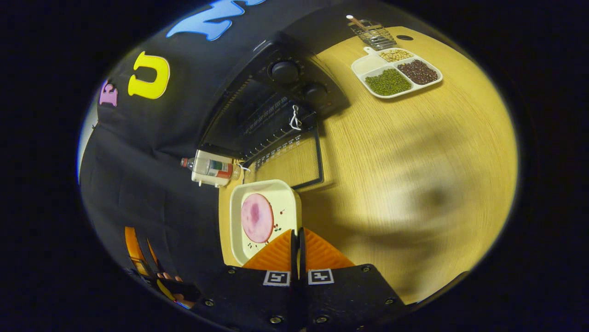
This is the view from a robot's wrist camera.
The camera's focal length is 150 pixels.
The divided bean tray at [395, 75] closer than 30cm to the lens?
Yep

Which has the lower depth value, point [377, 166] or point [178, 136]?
Point [377, 166]

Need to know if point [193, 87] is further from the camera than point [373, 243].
Yep

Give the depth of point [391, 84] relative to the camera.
16.0cm

